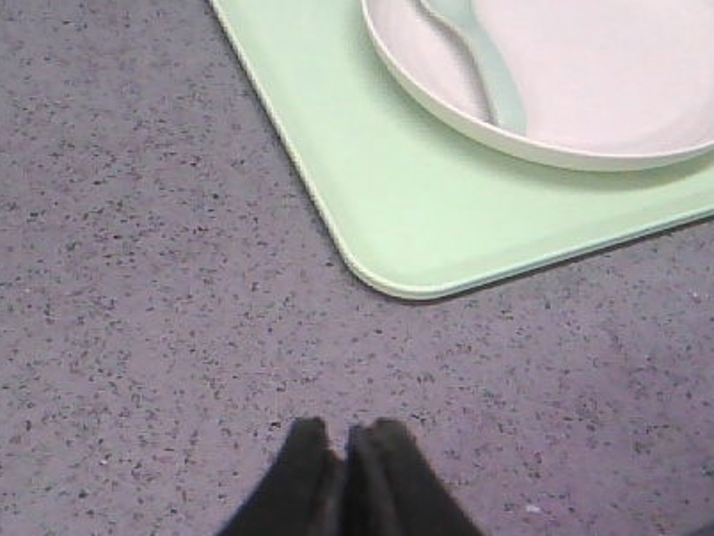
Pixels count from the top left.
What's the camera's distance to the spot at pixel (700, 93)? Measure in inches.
About 18.8in.
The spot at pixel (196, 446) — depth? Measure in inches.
It's about 12.9in away.
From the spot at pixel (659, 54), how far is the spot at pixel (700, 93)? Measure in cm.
Close to 3.6cm.
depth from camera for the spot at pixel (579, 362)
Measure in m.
It's 0.368m away.
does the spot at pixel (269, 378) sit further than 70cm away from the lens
No
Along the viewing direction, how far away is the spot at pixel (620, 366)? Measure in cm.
It's about 36.9cm away.
